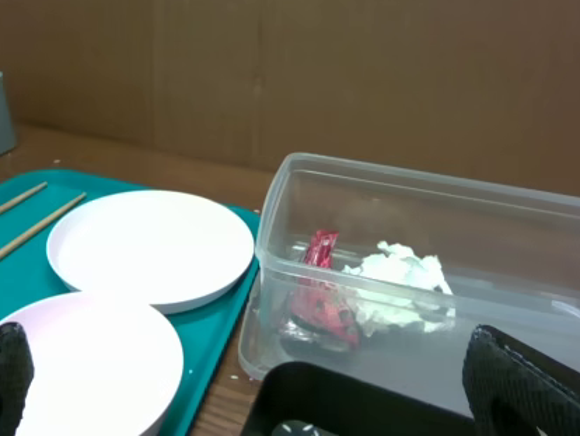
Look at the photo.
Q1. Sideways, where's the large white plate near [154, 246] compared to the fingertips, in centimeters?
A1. About 8.9 cm to the left.

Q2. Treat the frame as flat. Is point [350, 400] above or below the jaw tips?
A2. Point [350, 400] appears below the jaw tips in the frame.

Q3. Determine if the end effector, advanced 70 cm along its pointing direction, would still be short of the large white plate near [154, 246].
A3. no

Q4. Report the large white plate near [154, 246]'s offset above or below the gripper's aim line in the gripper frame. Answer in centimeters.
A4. The gripper should go 16.6 cm down.

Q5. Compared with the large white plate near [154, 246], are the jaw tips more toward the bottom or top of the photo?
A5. The jaw tips are nearer the bottom of the photo than the large white plate near [154, 246].

